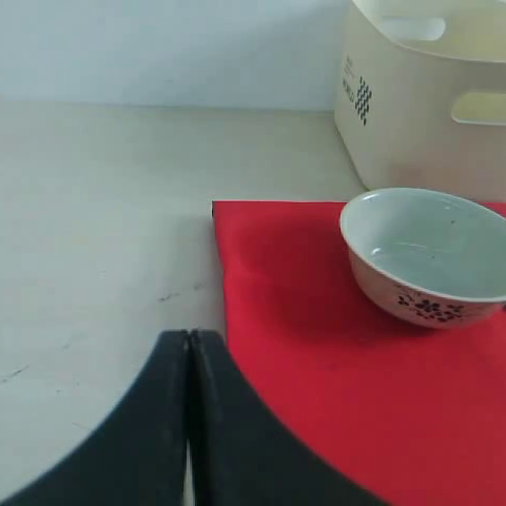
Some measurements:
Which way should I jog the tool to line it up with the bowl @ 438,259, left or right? right
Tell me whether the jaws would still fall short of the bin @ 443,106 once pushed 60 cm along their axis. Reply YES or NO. NO
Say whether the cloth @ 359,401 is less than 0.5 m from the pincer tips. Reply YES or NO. YES
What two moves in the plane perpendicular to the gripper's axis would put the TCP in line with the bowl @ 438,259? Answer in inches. right 7, down 3
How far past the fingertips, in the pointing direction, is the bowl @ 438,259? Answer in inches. 10
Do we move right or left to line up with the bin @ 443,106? right
